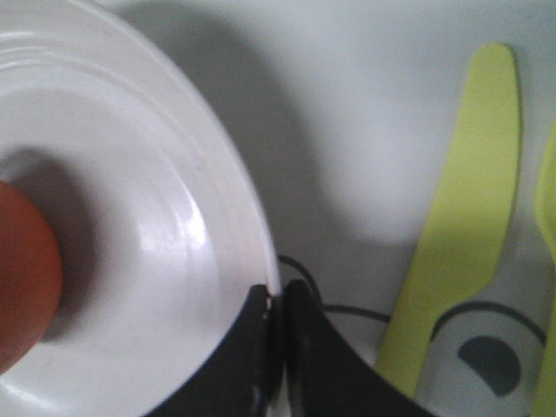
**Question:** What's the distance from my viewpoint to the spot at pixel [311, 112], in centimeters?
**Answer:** The depth is 15.2 centimeters.

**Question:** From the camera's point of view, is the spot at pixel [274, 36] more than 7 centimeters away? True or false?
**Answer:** true

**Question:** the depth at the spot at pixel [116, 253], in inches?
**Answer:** The depth is 6.0 inches.

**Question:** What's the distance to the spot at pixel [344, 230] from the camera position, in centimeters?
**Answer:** Its depth is about 14.4 centimeters.

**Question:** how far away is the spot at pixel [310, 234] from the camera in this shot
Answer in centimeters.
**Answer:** That's 14.9 centimeters.

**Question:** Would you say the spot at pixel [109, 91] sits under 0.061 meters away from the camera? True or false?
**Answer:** false

